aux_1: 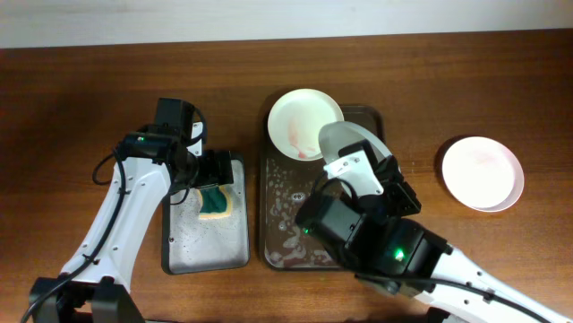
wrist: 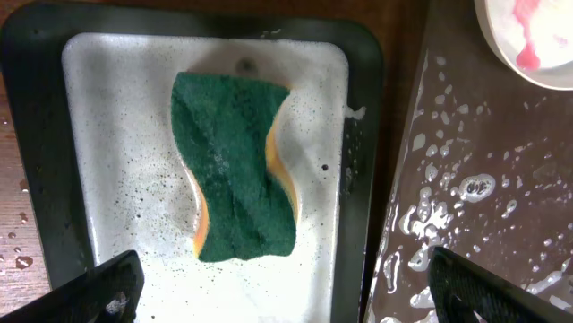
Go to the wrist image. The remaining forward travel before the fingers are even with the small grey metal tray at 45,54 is 10.5 cm.
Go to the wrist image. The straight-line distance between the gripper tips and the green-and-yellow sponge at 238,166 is 8.9 cm.
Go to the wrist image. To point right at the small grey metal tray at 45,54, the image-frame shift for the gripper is up.
